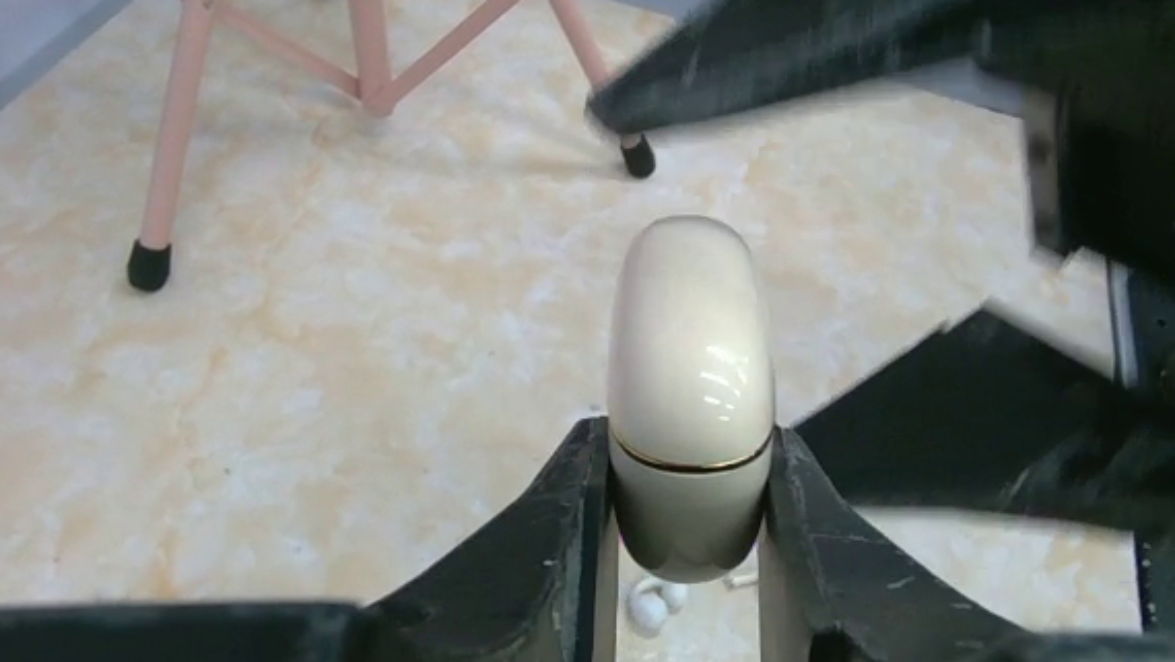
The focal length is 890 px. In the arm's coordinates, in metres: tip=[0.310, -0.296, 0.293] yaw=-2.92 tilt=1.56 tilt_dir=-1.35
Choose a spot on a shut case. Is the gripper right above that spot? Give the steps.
Shut case: pixel (687, 409)
Spot straight below the gripper: (688, 452)
Error right in the picture ≈ -0.005 m
Error up in the picture ≈ -0.016 m, ignoring height (the point only appears above the landing spot because of the viewpoint)
Picture right, in the arm's axes = (cos(yaw), sin(yaw)) = (cos(-2.92), sin(-2.92)) = (-0.976, -0.220)
Picture up, in the arm's axes = (-sin(yaw), cos(yaw)) = (0.220, -0.976)
Move = error right × picture right + error up × picture up = -0.005 × (-0.976, -0.220) + (-0.016) × (0.220, -0.976) = (0.001, 0.017) m
Target = tip + move = (0.310, -0.296) + (0.001, 0.017) = (0.311, -0.279) m
Length of the move = √(0.001² + 0.017²) = 0.017 m
Lined up (within 0.02 m)? 0.017 < 0.02, so yes
